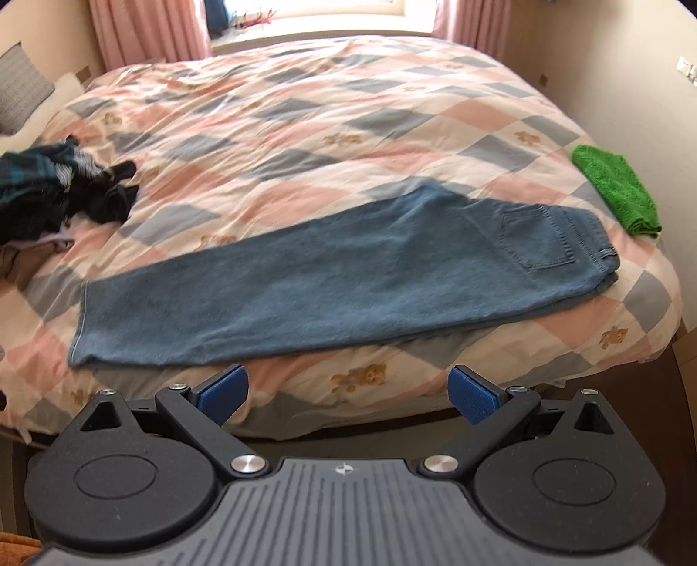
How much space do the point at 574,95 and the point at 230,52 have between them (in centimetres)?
222.1

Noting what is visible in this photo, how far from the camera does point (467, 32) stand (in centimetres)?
147.4

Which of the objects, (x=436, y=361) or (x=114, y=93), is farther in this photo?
(x=114, y=93)

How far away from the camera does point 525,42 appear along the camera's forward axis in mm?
1573

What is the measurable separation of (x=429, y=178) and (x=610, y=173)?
507 mm

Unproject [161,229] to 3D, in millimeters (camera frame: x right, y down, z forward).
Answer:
(-329, -114, 513)

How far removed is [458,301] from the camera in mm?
413

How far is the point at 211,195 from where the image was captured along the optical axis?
57.4 cm

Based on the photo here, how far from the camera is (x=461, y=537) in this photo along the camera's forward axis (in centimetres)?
3.7

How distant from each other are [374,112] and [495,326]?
591mm

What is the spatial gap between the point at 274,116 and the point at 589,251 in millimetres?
781

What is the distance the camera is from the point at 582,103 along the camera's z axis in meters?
1.356

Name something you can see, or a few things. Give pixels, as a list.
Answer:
- folded green cloth (618, 191)

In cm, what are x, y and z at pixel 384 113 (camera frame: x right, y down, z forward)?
(9.9, -43.9, 70.7)

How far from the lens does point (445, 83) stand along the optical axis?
0.811m

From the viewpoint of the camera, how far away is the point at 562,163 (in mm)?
628

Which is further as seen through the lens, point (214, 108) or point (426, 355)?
point (214, 108)

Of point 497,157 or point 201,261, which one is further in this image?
point 497,157
